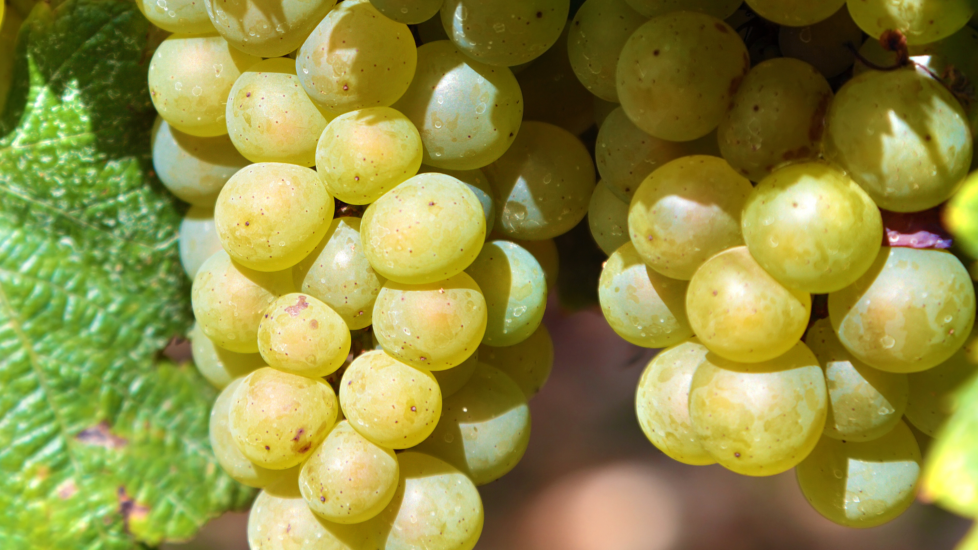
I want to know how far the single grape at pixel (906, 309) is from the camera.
0.145 meters

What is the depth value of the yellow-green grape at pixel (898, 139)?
0.143 meters

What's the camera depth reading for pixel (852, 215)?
0.143 meters

